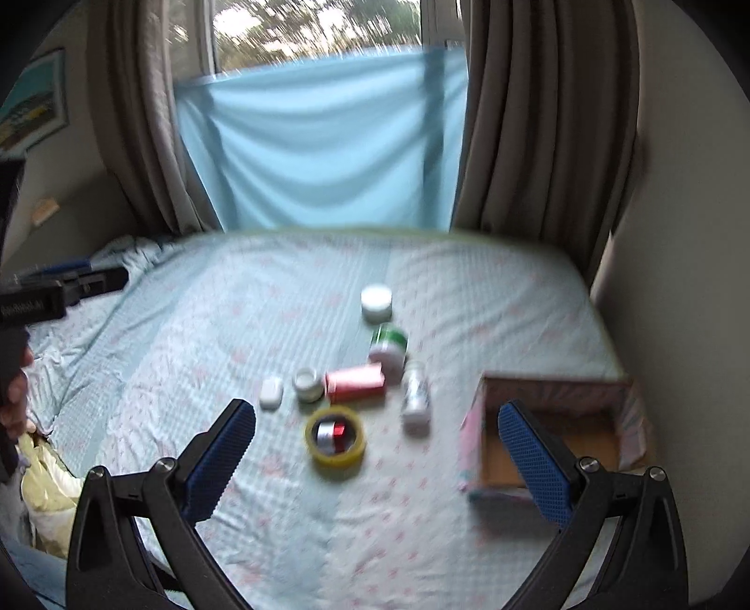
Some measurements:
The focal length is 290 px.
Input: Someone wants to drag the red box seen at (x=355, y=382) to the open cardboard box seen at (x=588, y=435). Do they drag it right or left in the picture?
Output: right
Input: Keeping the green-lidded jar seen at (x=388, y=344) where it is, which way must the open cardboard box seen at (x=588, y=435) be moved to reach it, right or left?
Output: left
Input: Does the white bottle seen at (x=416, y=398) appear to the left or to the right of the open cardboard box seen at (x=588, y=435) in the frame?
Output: left
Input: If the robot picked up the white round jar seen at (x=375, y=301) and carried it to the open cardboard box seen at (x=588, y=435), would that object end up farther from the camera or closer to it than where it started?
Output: closer
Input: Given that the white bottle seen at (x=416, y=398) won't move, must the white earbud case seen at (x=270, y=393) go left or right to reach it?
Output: right
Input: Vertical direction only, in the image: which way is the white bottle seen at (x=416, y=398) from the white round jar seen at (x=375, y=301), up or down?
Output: down
